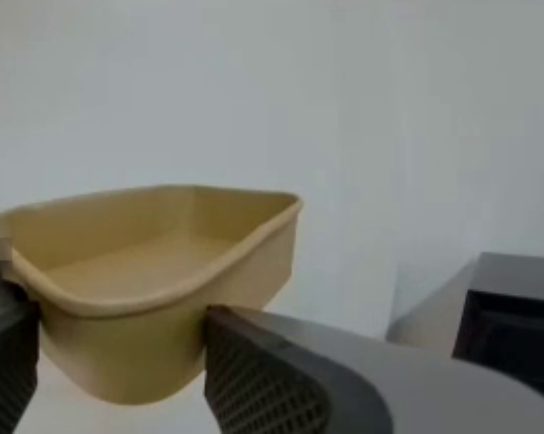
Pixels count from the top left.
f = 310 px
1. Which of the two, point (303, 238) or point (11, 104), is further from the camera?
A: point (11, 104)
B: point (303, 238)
B
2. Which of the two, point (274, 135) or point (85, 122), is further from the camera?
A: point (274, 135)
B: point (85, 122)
A
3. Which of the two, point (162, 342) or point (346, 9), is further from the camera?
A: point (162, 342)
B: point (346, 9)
B
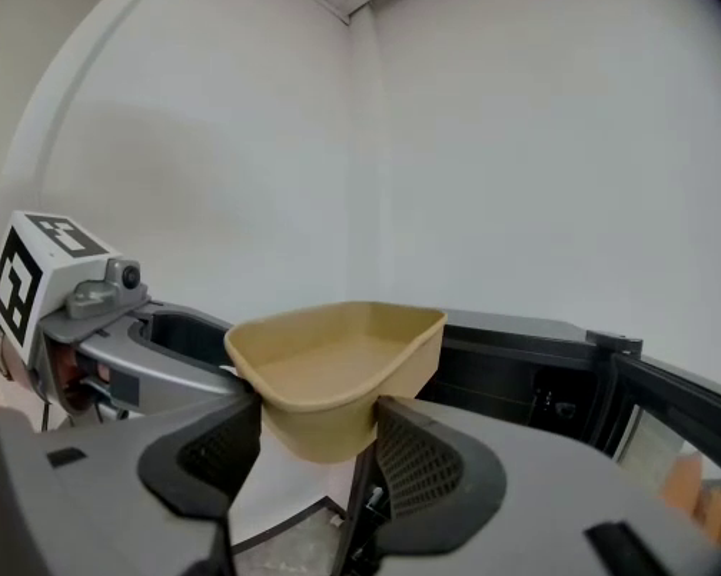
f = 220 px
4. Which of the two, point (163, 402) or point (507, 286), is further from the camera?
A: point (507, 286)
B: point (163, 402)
A
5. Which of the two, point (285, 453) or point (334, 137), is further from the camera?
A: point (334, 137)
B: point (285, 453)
A
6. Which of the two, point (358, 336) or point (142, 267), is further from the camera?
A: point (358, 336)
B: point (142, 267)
B
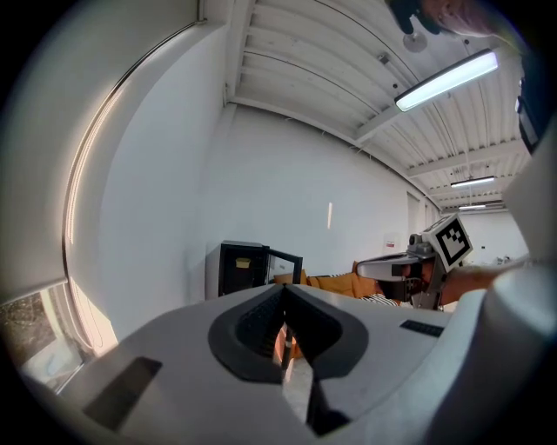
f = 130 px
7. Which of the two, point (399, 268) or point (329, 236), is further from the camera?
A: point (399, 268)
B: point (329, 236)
B
